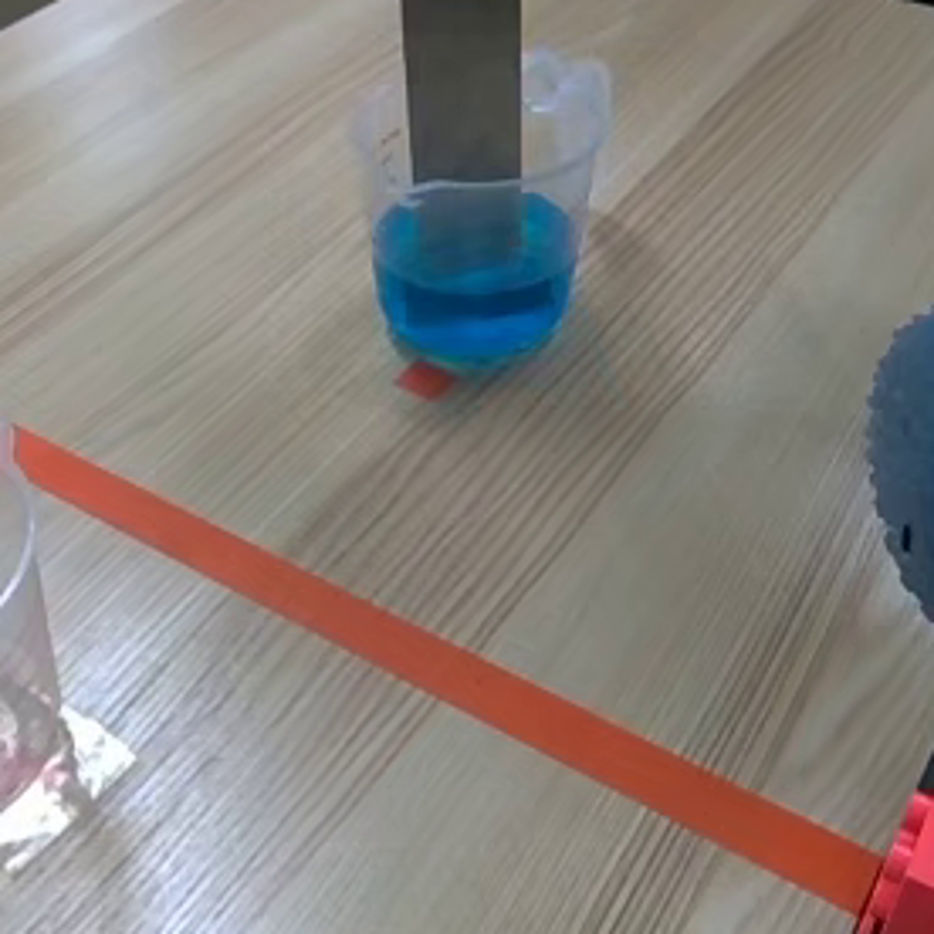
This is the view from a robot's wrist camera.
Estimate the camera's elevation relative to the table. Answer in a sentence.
The camera is at 32.2 cm.
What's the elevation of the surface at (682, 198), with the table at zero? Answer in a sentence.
Its height is 0.0 cm.
